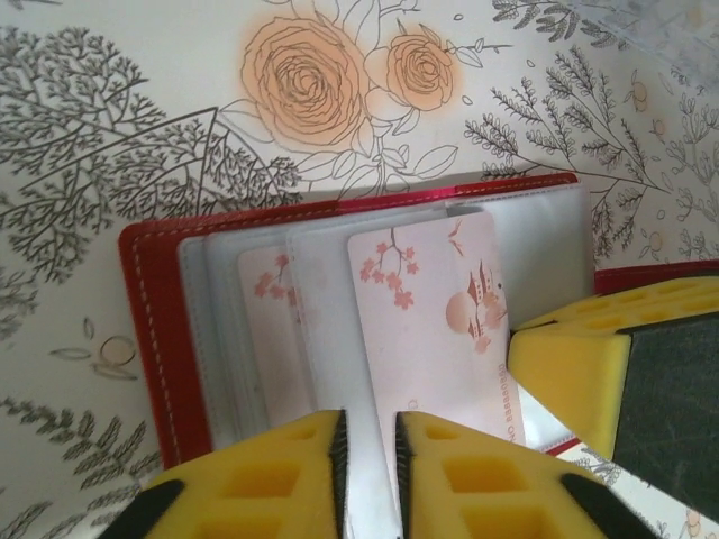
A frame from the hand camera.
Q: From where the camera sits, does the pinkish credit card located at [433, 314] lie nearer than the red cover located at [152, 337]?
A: no
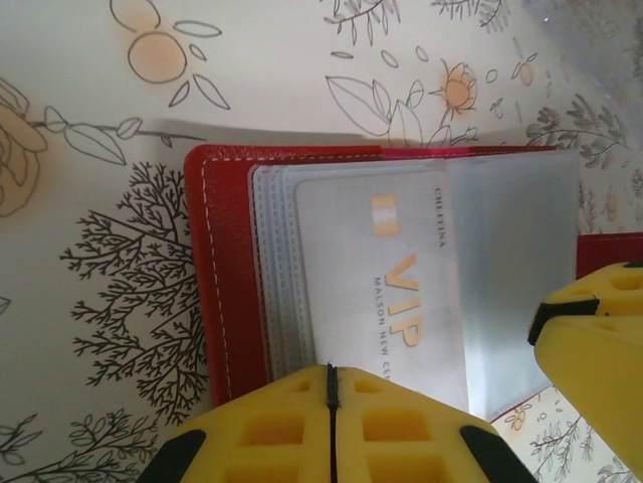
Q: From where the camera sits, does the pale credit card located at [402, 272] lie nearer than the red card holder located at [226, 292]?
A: no
